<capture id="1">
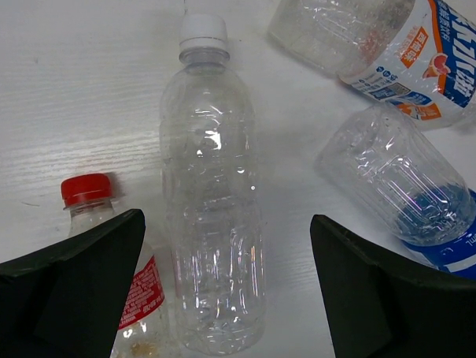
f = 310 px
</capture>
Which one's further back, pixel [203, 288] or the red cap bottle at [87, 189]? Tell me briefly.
Pixel [203, 288] lies farther out.
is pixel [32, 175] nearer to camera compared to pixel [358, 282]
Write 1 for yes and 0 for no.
0
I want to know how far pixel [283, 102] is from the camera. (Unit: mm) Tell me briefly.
About 243 millimeters.
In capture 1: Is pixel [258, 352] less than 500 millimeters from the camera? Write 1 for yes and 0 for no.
1
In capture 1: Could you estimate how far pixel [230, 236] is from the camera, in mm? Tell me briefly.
235 millimeters or so.
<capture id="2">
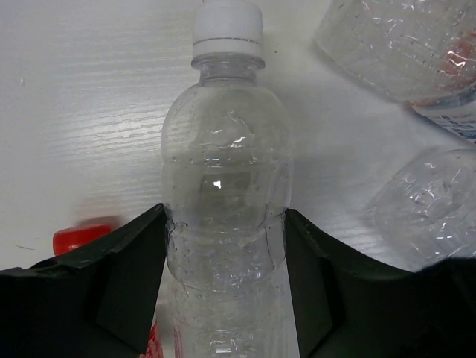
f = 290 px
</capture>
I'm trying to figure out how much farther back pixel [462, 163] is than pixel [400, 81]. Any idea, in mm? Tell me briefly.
Pixel [462, 163] sits 46 millimeters further back.
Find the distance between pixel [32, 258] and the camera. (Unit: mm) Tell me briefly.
Pixel [32, 258] sits about 182 millimeters away.
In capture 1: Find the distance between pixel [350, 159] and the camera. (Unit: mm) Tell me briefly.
I'd say 229 millimeters.
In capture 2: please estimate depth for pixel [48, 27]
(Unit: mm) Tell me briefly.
159 millimeters from the camera.
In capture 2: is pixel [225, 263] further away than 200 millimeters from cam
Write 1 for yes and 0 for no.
0
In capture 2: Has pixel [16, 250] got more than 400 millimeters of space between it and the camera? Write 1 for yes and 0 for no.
0
